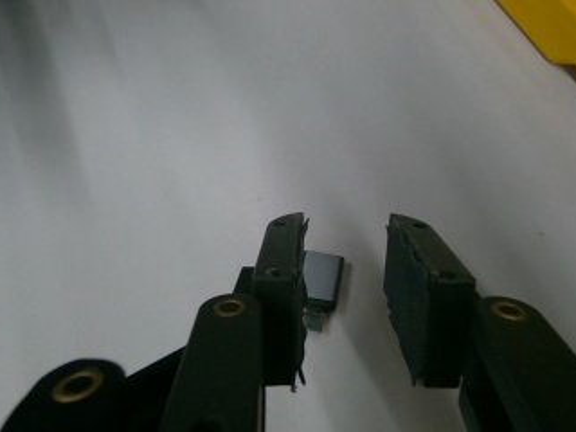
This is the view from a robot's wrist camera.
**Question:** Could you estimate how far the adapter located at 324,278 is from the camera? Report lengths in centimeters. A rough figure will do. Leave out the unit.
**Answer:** 13

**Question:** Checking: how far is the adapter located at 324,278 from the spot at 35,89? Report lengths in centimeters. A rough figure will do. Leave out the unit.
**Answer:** 17

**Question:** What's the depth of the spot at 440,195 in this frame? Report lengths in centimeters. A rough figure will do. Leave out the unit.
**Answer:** 15

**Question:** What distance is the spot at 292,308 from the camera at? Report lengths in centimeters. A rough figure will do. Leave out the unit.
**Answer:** 7

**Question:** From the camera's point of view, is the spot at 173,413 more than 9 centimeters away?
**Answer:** no

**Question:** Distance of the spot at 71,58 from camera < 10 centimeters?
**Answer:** no

